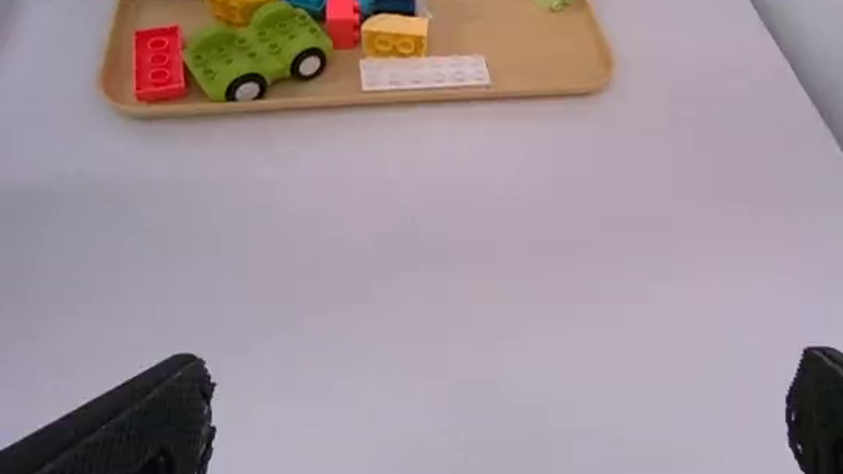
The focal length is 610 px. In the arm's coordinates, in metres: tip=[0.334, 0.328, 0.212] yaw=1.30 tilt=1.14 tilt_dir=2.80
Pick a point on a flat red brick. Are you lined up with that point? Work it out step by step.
Flat red brick: at (161, 61)
Going straight down, the gripper lands: below the image
Gap right in the image ≈ -0.210 m
Gap up in the image ≈ 0.294 m
Image right, in the arm's axes = (cos(yaw), sin(yaw)) = (cos(1.30), sin(1.30)) = (0.267, 0.964)
Image up, in the arm's axes = (-sin(yaw), cos(yaw)) = (-0.964, 0.267)
Move = gap right × image right + gap up × image up = -0.210 × (0.267, 0.964) + 0.294 × (-0.964, 0.267) = (-0.339, -0.124) m
Goal = tip + move = (0.334, 0.328) + (-0.339, -0.124) = (-0.005, 0.204) m
Distance to move = √((-0.339)² + (-0.124)²) = 0.361 m
Lined up (within 0.02 m)? 0.361 ≥ 0.02, so no
